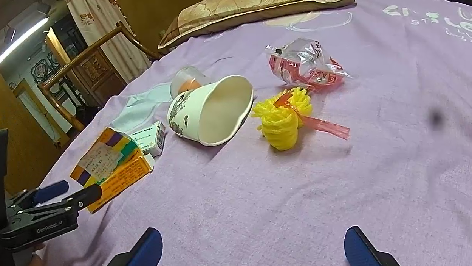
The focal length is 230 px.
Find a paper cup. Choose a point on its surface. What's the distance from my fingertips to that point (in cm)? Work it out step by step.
Where the fingertips would meet: at (257, 229), depth ≈ 12.9 cm
Paper cup: at (212, 111), depth ≈ 21.6 cm
Forward = object depth - fingertip depth = 21.6 - 12.9 = 8.7 cm
Right of the fingertips ≈ -4.2 cm
Down from the fingertips ≈ -8.7 cm
Total distance = √(forward² + right² + down²) = √(8.7² + (-4.2)² + (-8.7)²) = 13.0 cm
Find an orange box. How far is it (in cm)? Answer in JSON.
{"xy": [113, 165], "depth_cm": 22.5}
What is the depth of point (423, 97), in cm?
17.9
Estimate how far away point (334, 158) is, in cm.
17.4
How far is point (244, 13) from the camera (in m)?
0.528
